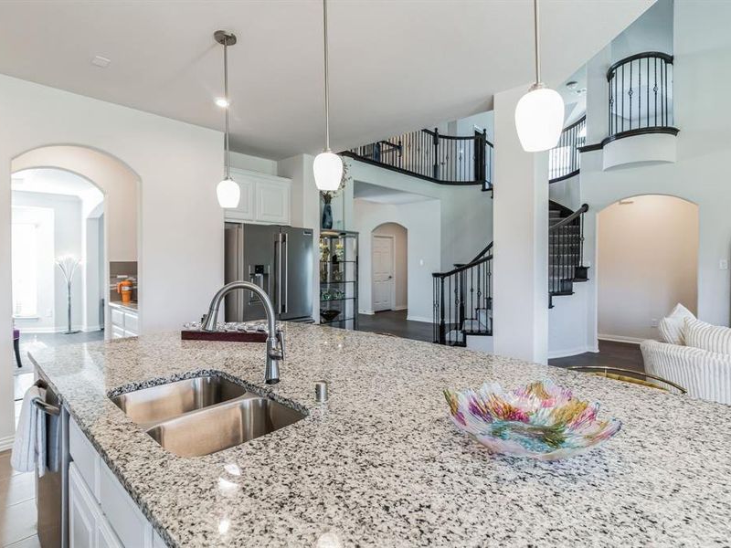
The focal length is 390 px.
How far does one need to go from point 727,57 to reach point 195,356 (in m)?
6.47

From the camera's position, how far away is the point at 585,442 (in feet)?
2.46

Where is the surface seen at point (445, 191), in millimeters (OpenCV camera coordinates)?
(1667, -1709, 7977)

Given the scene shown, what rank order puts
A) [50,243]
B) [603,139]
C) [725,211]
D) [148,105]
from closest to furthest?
[148,105], [725,211], [603,139], [50,243]

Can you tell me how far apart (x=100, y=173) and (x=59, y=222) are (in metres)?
4.41

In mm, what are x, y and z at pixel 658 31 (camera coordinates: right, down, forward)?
(4226, -3495, 5412)

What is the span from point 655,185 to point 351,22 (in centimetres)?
484

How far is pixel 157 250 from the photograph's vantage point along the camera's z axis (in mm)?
3679

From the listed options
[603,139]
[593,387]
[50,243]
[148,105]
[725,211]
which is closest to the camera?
[593,387]

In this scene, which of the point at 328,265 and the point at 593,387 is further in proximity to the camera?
the point at 328,265

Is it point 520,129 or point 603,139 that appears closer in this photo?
point 520,129

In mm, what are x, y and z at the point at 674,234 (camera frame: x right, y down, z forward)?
(4914, -629, 5945)

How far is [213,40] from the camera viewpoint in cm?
246

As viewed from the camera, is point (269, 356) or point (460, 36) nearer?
point (269, 356)

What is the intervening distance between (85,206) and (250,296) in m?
5.72

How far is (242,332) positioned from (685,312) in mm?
3187

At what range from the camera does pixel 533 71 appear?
2.77 meters

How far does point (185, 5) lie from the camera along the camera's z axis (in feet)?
7.00

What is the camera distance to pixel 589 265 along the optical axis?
18.2 feet

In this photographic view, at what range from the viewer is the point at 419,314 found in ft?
26.9

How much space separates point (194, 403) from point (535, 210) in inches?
103

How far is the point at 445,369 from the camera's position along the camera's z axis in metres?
1.55

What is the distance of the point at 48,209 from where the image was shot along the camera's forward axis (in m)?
7.62
